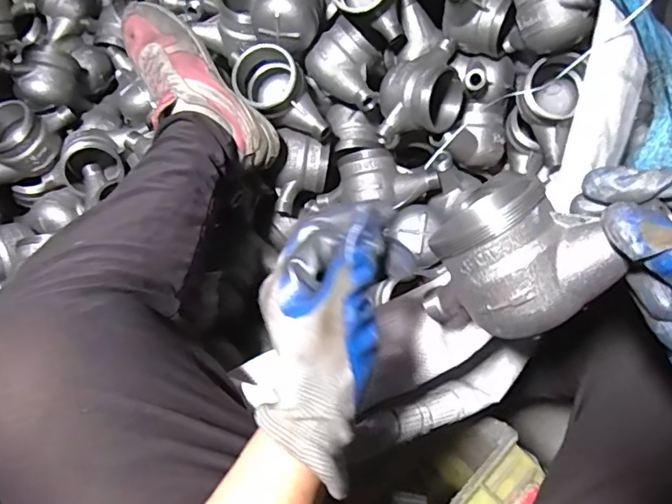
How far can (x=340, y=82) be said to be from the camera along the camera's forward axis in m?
0.647

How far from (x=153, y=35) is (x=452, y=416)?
19.36 inches

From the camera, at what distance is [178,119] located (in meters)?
0.525

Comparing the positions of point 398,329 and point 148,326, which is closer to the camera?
point 148,326

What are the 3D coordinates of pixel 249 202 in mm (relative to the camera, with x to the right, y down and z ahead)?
(-117, -67, 706)

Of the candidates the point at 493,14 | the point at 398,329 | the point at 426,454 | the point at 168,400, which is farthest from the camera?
the point at 426,454

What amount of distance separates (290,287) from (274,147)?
0.356m

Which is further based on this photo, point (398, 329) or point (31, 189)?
point (31, 189)

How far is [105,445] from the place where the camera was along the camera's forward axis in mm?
273

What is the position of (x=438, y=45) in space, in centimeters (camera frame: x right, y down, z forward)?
(13.0, -26.4, 67.3)

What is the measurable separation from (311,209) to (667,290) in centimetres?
50.5

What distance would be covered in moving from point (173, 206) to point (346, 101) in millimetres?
302

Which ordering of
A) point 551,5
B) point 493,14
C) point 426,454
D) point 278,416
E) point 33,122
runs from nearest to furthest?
point 278,416 → point 551,5 → point 493,14 → point 33,122 → point 426,454

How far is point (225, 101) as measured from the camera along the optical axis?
1.855 ft

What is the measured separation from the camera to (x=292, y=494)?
27.2cm

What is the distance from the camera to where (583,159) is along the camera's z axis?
0.451 meters

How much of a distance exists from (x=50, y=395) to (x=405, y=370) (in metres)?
0.243

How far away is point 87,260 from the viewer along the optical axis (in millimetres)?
346

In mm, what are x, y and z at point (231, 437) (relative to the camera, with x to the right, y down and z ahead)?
(-64, 114, 324)

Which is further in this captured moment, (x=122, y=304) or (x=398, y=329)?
(x=398, y=329)

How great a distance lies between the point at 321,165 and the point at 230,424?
407 millimetres

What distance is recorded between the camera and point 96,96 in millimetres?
829

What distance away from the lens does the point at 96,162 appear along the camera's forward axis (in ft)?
2.322
